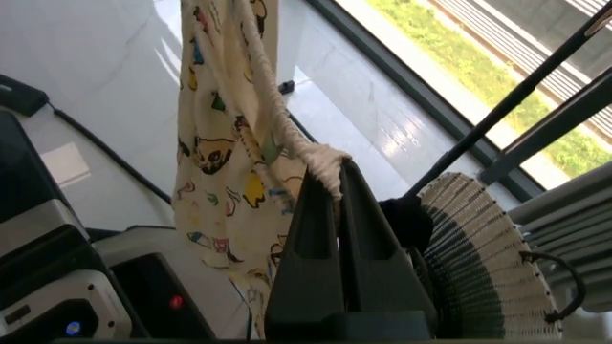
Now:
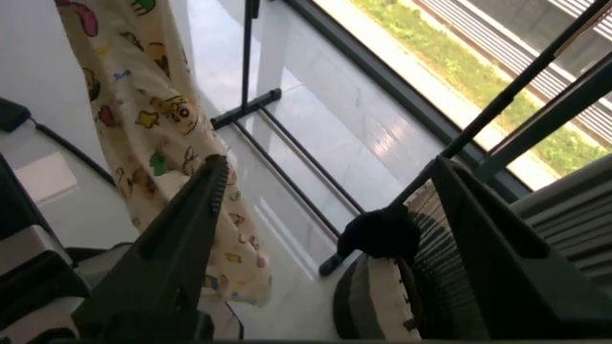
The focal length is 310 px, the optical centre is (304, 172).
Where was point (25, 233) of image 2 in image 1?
[45, 206]
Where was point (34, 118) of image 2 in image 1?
[52, 103]
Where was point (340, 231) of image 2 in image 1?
hidden
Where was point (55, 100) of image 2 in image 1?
[73, 86]
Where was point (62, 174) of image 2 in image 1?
[78, 158]
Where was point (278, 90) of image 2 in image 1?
[291, 82]
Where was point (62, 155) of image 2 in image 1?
[78, 139]
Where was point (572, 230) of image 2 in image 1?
[581, 233]
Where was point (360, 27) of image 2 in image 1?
[375, 24]
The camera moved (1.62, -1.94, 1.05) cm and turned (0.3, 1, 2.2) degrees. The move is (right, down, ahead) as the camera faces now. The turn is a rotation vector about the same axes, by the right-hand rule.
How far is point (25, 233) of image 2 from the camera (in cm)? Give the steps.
In image 1: (45, 206)
Lens distortion: too large to triangulate
Depth ≈ 45.4 cm
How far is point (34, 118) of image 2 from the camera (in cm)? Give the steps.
In image 1: (52, 103)
Lens distortion: small
Corrected for the turn = (52, 103) rotated by (-0.3, -1, -2.2) degrees = (41, 114)
Parallax in x = 41 - 34 = 7 px, too small to triangulate
Depth ≈ 106.7 cm
